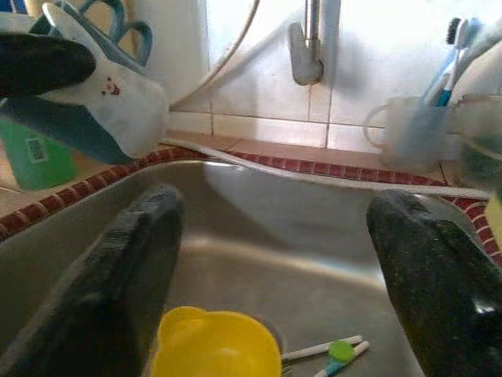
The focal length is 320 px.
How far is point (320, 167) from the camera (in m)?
0.40
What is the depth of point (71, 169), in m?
0.37
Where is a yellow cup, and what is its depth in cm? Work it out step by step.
Position in the image: (211, 353)
Endpoints: (158, 342), (276, 342)
Apparent size = 276 − 158 = 118 px
Physical size ≈ 10.3 cm
Distance from the camera = focal length × physical size / apparent size = 320 × 10.3 / 118 = 27.9 cm
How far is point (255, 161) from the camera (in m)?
0.43
